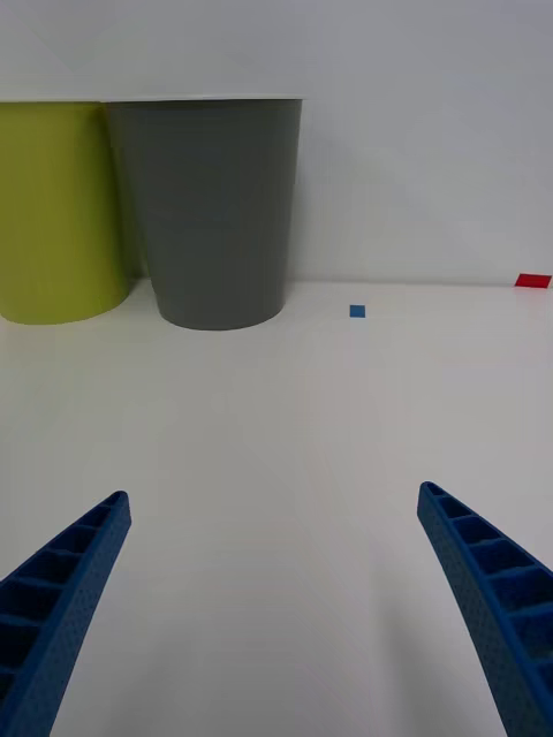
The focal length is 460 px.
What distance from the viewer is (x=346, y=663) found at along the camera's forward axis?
20.3 centimetres

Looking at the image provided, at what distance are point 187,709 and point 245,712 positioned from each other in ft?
0.081

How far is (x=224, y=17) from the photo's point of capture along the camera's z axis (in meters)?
0.487

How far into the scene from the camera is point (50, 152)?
43.4cm

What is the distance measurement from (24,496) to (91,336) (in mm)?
244

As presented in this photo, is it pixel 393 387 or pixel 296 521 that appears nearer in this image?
pixel 296 521

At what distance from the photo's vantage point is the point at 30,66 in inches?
20.87

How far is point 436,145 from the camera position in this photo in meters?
0.541

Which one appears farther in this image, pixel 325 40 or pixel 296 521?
pixel 325 40

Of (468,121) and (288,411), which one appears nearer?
(288,411)

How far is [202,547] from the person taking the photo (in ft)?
0.851

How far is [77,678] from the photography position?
19.8 centimetres

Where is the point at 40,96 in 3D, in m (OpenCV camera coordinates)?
(-0.281, -0.336, 0.543)

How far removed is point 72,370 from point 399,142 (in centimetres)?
45.5

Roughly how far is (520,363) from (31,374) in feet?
1.555

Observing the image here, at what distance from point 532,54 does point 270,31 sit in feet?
0.940

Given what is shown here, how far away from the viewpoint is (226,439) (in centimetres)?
34.5

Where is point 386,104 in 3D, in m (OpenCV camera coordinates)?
(0.133, -0.311, 0.520)

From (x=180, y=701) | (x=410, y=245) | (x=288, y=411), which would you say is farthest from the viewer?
(x=410, y=245)

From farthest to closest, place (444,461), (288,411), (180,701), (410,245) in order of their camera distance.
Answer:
1. (410,245)
2. (288,411)
3. (444,461)
4. (180,701)

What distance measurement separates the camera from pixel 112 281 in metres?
0.558

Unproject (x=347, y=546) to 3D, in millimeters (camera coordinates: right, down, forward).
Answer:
(43, 100, 259)

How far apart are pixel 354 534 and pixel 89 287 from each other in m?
0.418
